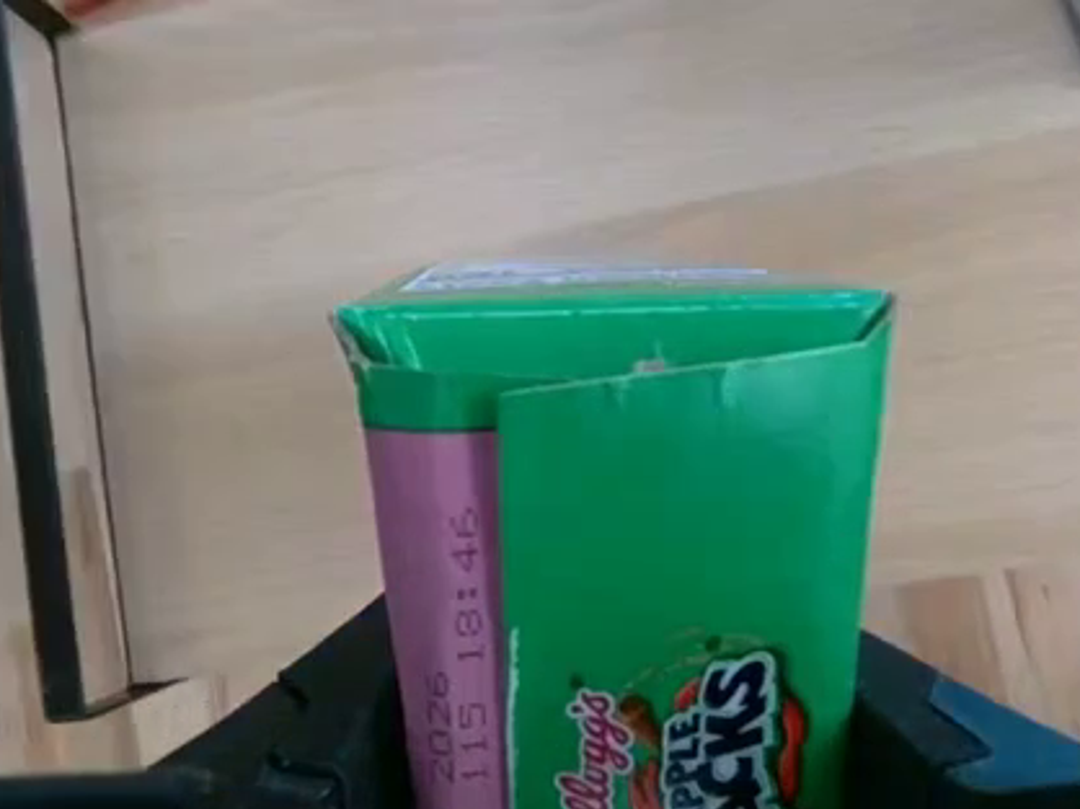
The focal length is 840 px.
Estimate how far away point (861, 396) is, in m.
0.063
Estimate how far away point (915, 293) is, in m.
0.214
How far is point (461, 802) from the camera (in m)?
0.070
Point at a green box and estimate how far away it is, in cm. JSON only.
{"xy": [709, 518], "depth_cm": 6.4}
